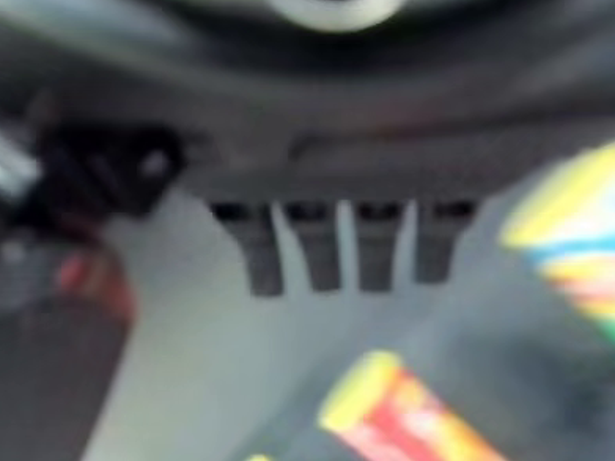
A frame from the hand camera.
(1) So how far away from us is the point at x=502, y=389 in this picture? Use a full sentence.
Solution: The camera sees the point at x=502, y=389 at a depth of 44.0 cm.
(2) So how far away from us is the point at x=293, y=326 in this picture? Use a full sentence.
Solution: The camera sees the point at x=293, y=326 at a depth of 49.6 cm.
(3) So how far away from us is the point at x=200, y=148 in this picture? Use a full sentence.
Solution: The camera sees the point at x=200, y=148 at a depth of 6.8 cm.
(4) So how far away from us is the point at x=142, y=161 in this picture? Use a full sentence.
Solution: The camera sees the point at x=142, y=161 at a depth of 7.0 cm.
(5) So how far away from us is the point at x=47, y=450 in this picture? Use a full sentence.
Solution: The camera sees the point at x=47, y=450 at a depth of 9.4 cm.
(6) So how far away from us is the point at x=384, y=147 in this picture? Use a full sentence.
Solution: The camera sees the point at x=384, y=147 at a depth of 6.4 cm.
